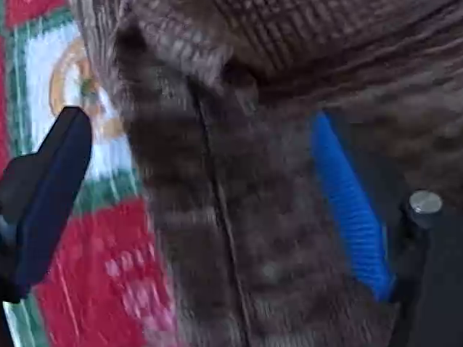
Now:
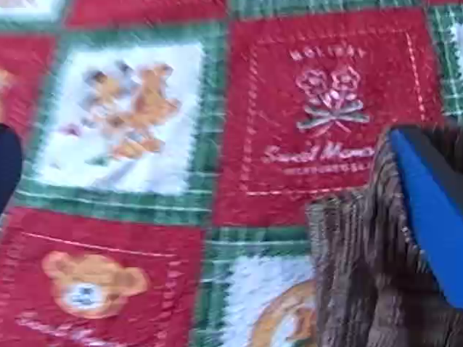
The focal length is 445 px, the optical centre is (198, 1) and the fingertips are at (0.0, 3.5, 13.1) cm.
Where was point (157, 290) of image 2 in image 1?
out of view
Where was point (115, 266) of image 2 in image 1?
out of view
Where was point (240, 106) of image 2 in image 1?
out of view
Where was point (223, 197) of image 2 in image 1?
[11, 9]
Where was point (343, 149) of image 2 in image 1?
out of view
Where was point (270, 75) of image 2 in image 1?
out of view
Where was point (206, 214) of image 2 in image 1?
[2, 25]
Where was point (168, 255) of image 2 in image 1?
out of view
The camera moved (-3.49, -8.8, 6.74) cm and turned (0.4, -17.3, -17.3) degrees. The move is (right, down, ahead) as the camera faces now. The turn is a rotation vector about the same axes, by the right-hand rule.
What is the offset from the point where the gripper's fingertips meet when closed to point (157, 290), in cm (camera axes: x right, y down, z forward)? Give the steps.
Same point in image 1: out of view, so can't triangulate
Depth: about 13.8 cm
Right of the camera: about -1.5 cm
Down from the camera: about 10.6 cm
From the fingertips = (right, down, depth) - fingertips = (-1.5, 10.6, 13.8) - (0.0, 3.5, 13.1) = (-1.5, 7.1, 0.7) cm
Between the fingers? no
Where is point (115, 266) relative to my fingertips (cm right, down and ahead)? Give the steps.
Same point in image 1: out of view, so can't triangulate
Depth: about 14.7 cm
Right of the camera: about -3.2 cm
Down from the camera: about 10.2 cm
From the fingertips = (right, down, depth) - fingertips = (-3.2, 10.2, 14.7) - (0.0, 3.5, 13.1) = (-3.2, 6.7, 1.6) cm
Between the fingers? no
